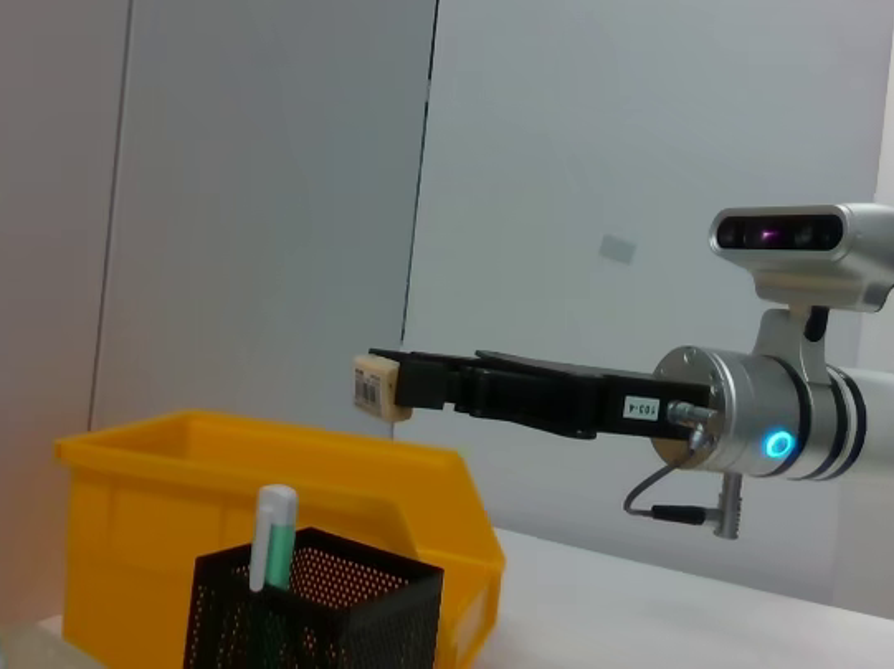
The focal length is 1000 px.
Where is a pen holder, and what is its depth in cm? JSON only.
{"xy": [359, 607], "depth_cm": 35.9}
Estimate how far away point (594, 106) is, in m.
0.917
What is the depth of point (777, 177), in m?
0.857
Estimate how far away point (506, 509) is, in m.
0.941
